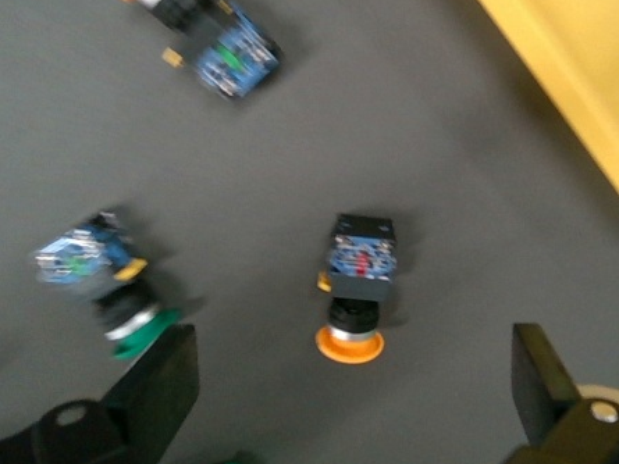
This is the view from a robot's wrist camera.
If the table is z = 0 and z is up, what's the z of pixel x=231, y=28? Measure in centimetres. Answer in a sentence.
It's 2.7 centimetres up.
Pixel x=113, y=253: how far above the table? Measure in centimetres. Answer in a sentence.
Its height is 1.9 centimetres.
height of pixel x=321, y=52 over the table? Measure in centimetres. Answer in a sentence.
Its height is 0.0 centimetres.
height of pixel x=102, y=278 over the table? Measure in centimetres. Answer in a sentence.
It's 2.5 centimetres up.
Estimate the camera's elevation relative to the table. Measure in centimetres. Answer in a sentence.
It's 29.2 centimetres up.
